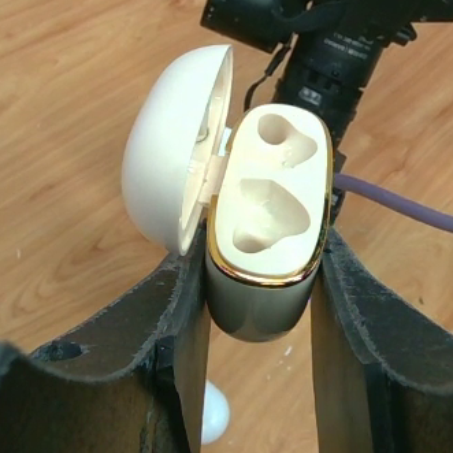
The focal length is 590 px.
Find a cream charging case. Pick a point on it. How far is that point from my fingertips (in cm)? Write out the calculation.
Where the fingertips would meet: pixel (263, 235), depth ≈ 14.9 cm
Cream charging case: pixel (252, 181), depth ≈ 11.7 cm
Forward = object depth - fingertip depth = 11.7 - 14.9 = -3.2 cm
Right of the fingertips ≈ -0.2 cm
Down from the fingertips ≈ -1.4 cm
Straight-line distance = √(forward² + right² + down²) = √((-3.2)² + (-0.2)² + (-1.4)²) = 3.5 cm
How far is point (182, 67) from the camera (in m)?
0.116
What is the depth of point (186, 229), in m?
0.111
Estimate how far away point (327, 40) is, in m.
0.370
